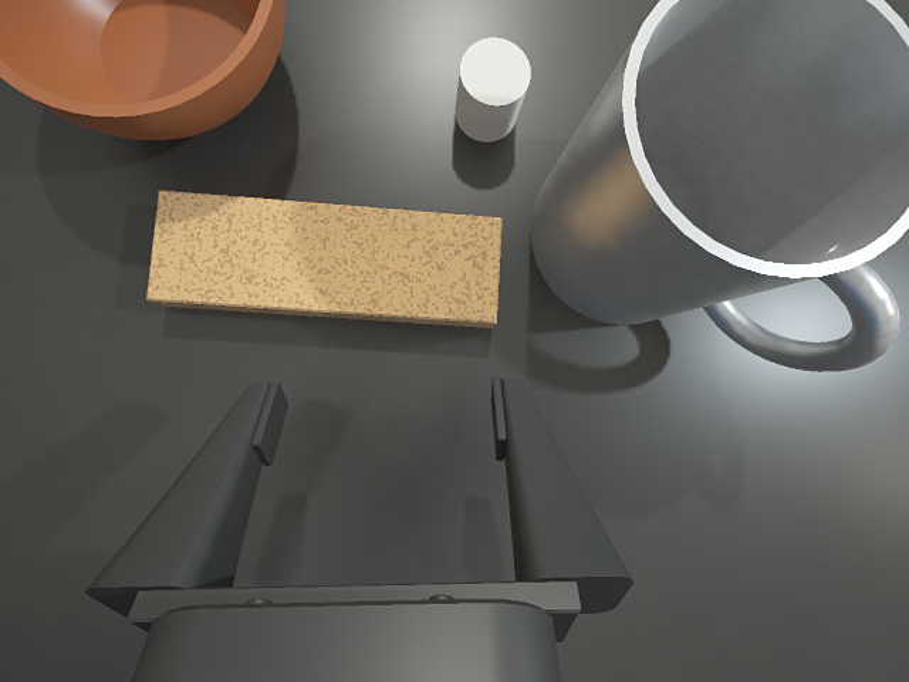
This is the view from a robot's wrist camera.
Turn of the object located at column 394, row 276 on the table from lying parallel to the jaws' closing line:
5°
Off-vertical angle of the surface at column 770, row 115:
0°
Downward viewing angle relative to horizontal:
84°
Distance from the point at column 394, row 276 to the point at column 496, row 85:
0.081 meters
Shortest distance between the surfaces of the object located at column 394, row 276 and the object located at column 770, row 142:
0.015 meters
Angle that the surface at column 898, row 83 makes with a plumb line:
0°
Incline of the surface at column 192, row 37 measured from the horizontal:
0°
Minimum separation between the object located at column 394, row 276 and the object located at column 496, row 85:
0.038 meters
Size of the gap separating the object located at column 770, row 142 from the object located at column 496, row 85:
0.025 meters
